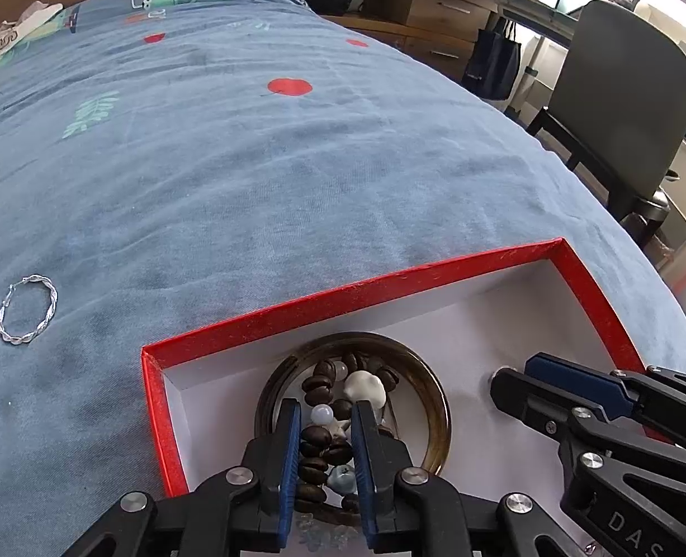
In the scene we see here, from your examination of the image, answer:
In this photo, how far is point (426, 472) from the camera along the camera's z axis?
0.238ft

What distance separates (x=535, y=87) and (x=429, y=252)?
177.3 cm

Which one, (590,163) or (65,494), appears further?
(590,163)

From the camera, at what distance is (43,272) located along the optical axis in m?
0.131

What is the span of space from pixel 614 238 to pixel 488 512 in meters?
0.308

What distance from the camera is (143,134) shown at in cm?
22.0

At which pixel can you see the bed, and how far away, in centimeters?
(260, 175), 20.0 centimeters

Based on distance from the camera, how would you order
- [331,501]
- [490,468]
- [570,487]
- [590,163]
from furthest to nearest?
[590,163] > [490,468] > [331,501] > [570,487]

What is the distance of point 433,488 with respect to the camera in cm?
6.6

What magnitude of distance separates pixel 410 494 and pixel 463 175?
22.5cm

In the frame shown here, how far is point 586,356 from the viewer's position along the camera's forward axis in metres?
0.153

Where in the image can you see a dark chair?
(624, 104)

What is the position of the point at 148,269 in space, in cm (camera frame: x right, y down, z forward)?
(-9.1, -0.7, 14.4)

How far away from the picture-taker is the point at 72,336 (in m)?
0.115

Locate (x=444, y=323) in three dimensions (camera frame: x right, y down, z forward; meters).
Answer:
(0.047, 0.020, 0.155)

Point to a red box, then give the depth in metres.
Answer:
(349, 293), 0.115 metres

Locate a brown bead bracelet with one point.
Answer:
[324, 444]

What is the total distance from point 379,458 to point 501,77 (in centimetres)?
172.2

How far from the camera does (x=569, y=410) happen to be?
100 millimetres

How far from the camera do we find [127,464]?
0.296ft

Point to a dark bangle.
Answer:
[431, 405]

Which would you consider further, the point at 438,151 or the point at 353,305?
the point at 438,151
